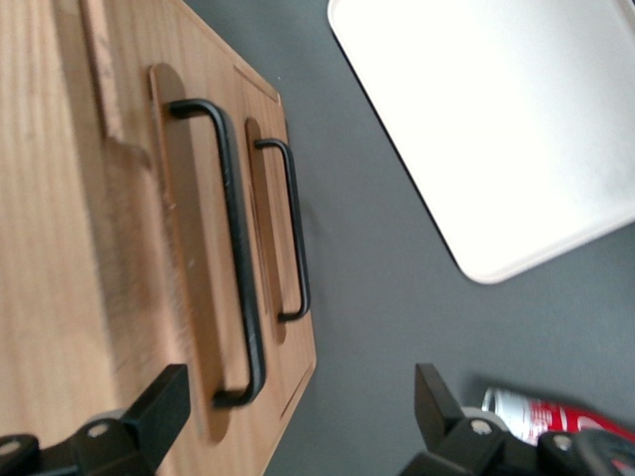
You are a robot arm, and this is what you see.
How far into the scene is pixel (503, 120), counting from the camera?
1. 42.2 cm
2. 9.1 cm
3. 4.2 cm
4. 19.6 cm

1.

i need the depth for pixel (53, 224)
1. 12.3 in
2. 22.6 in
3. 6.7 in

3.

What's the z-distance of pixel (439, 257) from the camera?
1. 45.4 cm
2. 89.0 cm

1.

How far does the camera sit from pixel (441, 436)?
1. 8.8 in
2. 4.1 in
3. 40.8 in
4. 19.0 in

2.

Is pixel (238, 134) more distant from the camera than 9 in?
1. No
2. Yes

2.

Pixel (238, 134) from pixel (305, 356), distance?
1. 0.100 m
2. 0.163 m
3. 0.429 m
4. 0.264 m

4.

